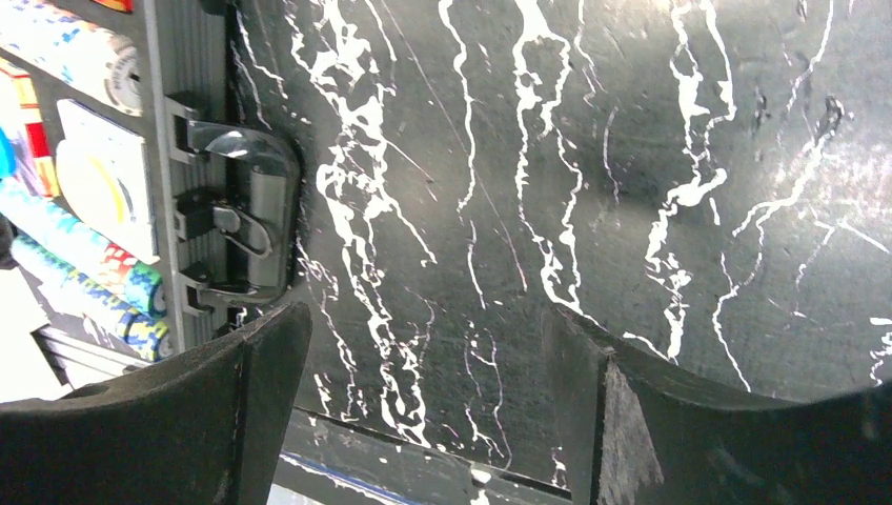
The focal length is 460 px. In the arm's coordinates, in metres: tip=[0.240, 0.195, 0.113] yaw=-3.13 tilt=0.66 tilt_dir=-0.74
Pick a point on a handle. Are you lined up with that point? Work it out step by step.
Handle: pixel (237, 216)
Going straight down, the gripper lands at: (526, 217)
Gap right in the image: about -0.183 m
Gap up in the image: about -0.022 m
Image right, in the arm's axes = (cos(yaw), sin(yaw)) = (cos(-3.13), sin(-3.13)) = (-1.000, -0.012)
Image up, in the arm's axes = (-sin(yaw), cos(yaw)) = (0.012, -1.000)
Move = gap right * image right + gap up * image up = -0.183 * (-1.000, -0.012) + (-0.022) * (0.012, -1.000) = (0.183, 0.024) m
Target = tip + move = (0.240, 0.195) + (0.183, 0.024) = (0.423, 0.219) m
Length of the move = sqrt(0.183^2 + 0.024^2) = 0.185 m
Lined up (within 0.02 m)? 0.185 >= 0.02, so no
